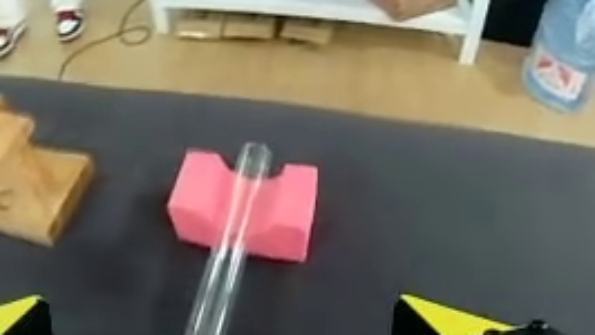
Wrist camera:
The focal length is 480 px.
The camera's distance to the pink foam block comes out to 24.9cm.
